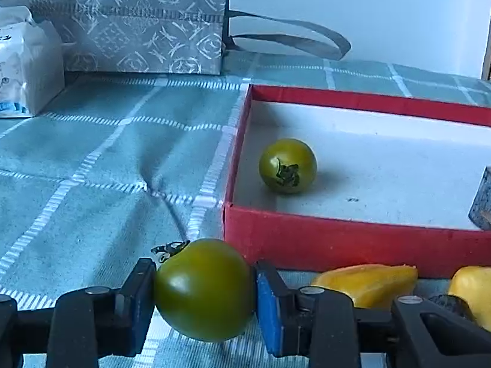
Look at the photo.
### To get the red box located at (400, 164) over to the tissue pack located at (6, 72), would it have to go right or left in the image?
Left.

### With respect to the red box located at (400, 164), where is the green tomato located at (203, 288) in depth from the camera: farther or closer?
Closer.

### Direction check: does moving the green tomato located at (203, 288) to the tissue pack mean going left or right in the image?
Left.

### Picture-wise, does getting the tissue pack to the red box located at (400, 164) require moving it down or up?
Down.

### From the camera's viewpoint, does the green tomato located at (203, 288) sit closer or farther than the tissue pack?
Closer.

